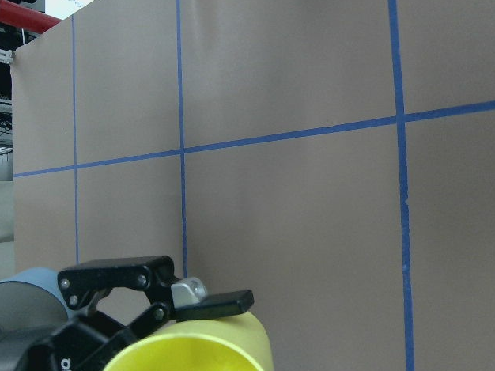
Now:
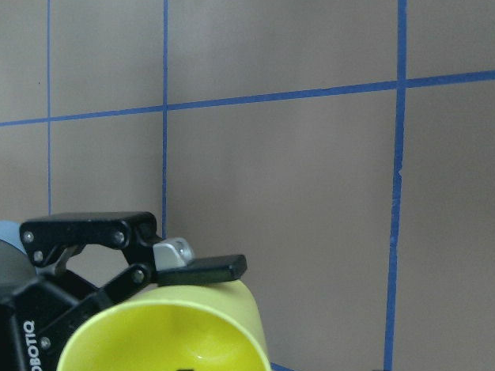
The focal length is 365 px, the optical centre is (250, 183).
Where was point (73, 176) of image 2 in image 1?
[99, 219]
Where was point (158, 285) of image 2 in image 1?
[176, 321]
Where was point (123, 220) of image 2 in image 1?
[145, 264]
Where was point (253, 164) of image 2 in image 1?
[267, 200]
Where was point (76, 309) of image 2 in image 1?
[106, 346]
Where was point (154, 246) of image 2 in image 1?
[172, 286]
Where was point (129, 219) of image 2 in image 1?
[149, 263]
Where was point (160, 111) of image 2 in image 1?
[177, 155]
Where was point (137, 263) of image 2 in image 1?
[158, 302]
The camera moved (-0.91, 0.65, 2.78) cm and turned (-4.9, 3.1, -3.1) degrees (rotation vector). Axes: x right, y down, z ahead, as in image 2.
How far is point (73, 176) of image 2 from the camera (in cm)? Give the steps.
Same point in image 1: (99, 219)
Lens distortion: small
Without the rotation = (99, 219) rotated by (4.9, -3.1, 3.1) degrees = (75, 179)
Parallax in y = 179 - 176 = 3 px, too small to triangulate
Depth by eye ≈ 82.9 cm
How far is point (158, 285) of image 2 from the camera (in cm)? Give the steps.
Same point in image 1: (176, 321)
Lens distortion: small
Without the rotation = (176, 321) rotated by (4.9, -3.1, 3.1) degrees = (151, 283)
Parallax in x = 151 - 158 = -7 px, too small to triangulate
Depth by eye ≈ 16.9 cm
